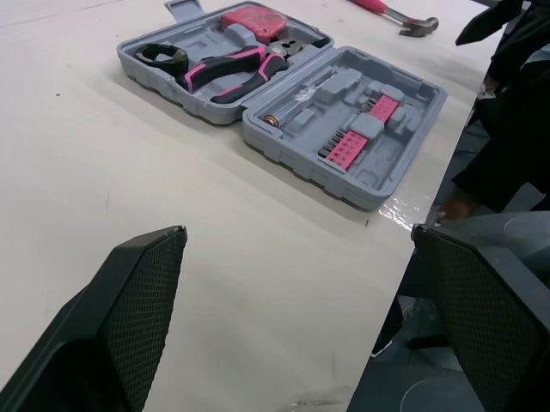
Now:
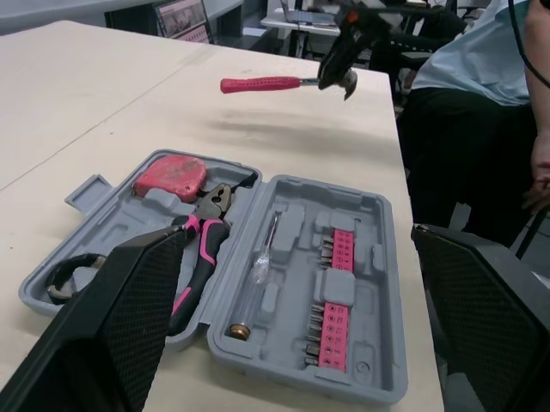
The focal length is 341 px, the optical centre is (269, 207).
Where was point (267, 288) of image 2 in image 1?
[304, 110]
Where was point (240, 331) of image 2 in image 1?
[271, 121]
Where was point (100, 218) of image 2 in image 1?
[188, 29]
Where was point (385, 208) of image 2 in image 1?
[439, 95]
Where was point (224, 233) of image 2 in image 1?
[283, 66]
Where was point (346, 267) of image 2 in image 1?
[380, 118]
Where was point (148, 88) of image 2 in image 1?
out of view
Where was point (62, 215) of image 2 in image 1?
[158, 27]
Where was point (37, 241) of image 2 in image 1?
[136, 36]
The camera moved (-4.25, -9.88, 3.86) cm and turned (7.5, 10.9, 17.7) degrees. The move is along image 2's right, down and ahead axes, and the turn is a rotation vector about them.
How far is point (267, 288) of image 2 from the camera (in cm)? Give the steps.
Same point in image 1: (304, 110)
Lens distortion: small
Corrected for the turn = (304, 110) rotated by (-7.5, -10.9, -17.7) degrees = (216, 160)
Parallax in y = 160 - 288 = -128 px
Pixels from centre = 160 - 207 = -47 px
Depth = (focal length * move down - pixels from centre * move ahead) / parallax = (341 * (-9.88) - (-47) * 3.86) / (-128) = (-3369.08 - (-181.42)) / (-128) = -3187.66 / (-128) = 24.9 cm
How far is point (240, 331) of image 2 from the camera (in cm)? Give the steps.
Same point in image 1: (271, 121)
Lens distortion: small
Corrected for the turn = (271, 121) rotated by (-7.5, -10.9, -17.7) degrees = (187, 179)
Parallax in y = 179 - 331 = -152 px
Pixels from centre = 179 - 207 = -28 px
Depth = (focal length * move down - pixels from centre * move ahead) / parallax = (341 * (-9.88) - (-28) * 3.86) / (-152) = (-3369.08 - (-108.08)) / (-152) = -3261 / (-152) = 21.5 cm
